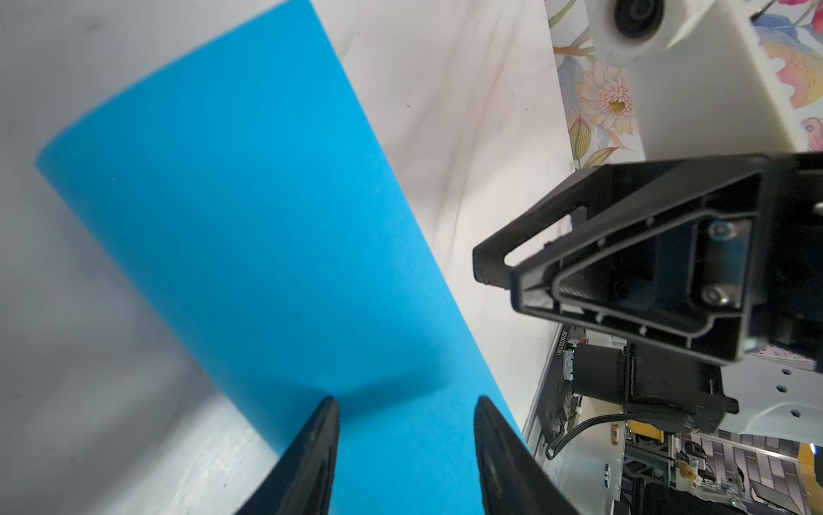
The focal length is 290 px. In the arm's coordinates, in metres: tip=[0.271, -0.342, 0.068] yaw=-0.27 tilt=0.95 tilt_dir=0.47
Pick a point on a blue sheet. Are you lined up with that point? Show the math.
Blue sheet: at (224, 176)
Where the gripper would land, going straight down: (382, 407)
Error right in the picture: about -0.049 m
Error up in the picture: about 0.069 m
Picture right, in the arm's axes = (cos(yaw), sin(yaw)) = (cos(-0.27), sin(-0.27)) = (0.964, -0.267)
Picture up, in the arm's axes = (-sin(yaw), cos(yaw)) = (0.267, 0.964)
Move = error right * picture right + error up * picture up = -0.049 * (0.964, -0.267) + 0.069 * (0.267, 0.964) = (-0.029, 0.080) m
New position = tip + move = (0.271, -0.342) + (-0.029, 0.080) = (0.242, -0.262) m
Length of the move = sqrt((-0.029)^2 + 0.080^2) = 0.085 m
Lined up (within 0.02 m)? 0.085 >= 0.02, so no
